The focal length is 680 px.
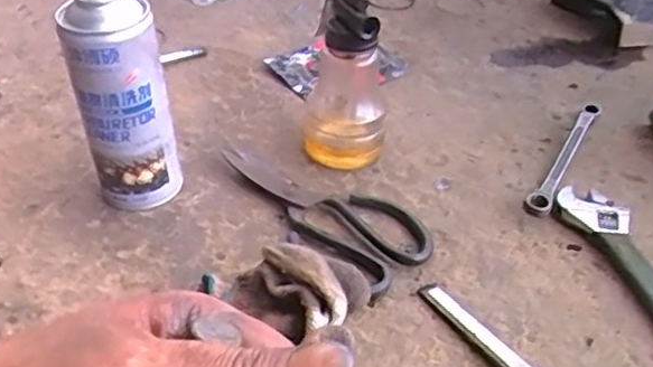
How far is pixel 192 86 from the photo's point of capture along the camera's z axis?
0.702 meters

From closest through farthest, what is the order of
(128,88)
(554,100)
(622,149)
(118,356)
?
(118,356) → (128,88) → (622,149) → (554,100)

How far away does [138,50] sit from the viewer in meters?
0.475

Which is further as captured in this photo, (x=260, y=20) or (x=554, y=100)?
(x=260, y=20)

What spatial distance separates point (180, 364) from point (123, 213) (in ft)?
1.250

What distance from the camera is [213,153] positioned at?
610mm

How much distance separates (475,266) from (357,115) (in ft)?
0.517

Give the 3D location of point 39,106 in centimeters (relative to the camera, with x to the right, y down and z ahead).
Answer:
(-28.2, -7.6, 67.3)

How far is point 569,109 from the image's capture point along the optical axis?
71.4cm

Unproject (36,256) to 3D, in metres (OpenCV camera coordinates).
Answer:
(-0.218, 0.055, 0.511)

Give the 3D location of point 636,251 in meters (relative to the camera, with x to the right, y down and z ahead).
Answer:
(0.242, 0.053, 0.532)

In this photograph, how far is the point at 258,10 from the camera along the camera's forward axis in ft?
2.830

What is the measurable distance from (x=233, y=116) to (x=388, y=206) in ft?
0.632

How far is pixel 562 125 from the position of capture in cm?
68.1

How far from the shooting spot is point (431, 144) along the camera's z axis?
0.650 meters

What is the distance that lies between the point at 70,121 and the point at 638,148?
552 mm

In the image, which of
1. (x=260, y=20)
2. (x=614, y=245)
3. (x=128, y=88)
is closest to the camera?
(x=128, y=88)

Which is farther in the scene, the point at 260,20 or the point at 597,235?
the point at 260,20

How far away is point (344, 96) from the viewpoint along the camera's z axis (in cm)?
57.0

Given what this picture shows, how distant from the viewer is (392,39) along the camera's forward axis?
31.62 inches

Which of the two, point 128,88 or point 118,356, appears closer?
point 118,356

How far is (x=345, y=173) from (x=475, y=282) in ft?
0.514

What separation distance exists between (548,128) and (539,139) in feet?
0.103
